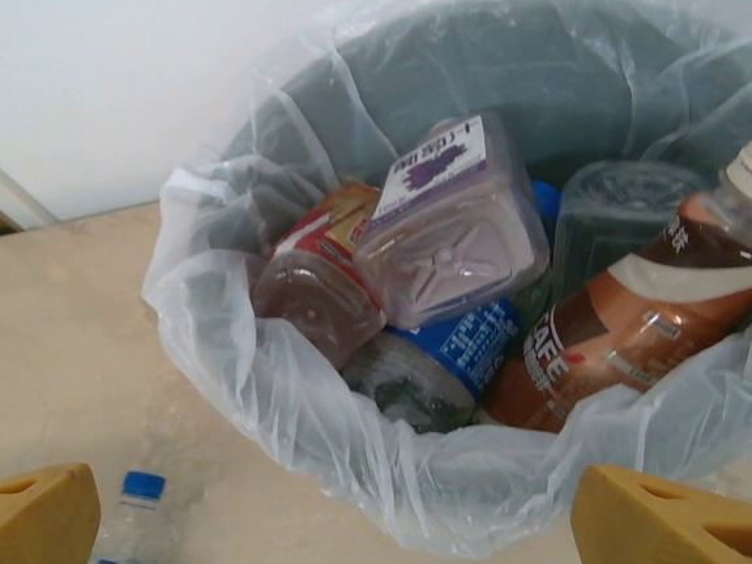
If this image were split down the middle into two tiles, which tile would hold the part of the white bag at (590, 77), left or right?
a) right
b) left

a)

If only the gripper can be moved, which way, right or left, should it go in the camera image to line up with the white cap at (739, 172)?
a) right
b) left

a)

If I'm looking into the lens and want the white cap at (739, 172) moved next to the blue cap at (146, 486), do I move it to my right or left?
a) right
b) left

a)

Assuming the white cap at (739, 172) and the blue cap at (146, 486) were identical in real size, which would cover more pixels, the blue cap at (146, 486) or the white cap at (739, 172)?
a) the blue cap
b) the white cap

b)

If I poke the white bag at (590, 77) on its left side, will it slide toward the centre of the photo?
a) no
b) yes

a)

